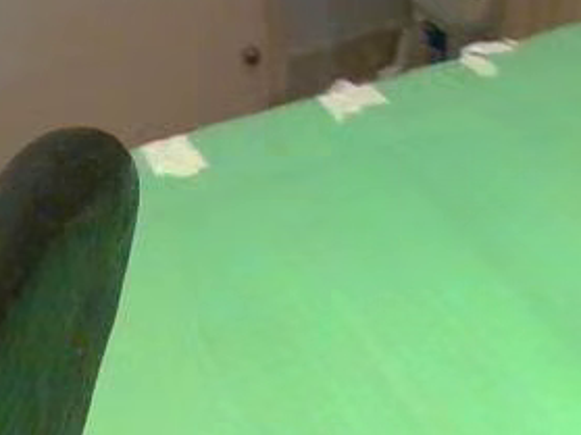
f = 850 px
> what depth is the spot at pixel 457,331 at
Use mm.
430 millimeters
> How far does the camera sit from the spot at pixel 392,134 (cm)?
57.0 centimeters
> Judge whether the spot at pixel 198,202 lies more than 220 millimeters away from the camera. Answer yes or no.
yes
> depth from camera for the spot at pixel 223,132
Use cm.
58.4 centimeters
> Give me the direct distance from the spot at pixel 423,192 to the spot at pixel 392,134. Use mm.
67 millimeters
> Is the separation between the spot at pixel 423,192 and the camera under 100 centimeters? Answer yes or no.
yes
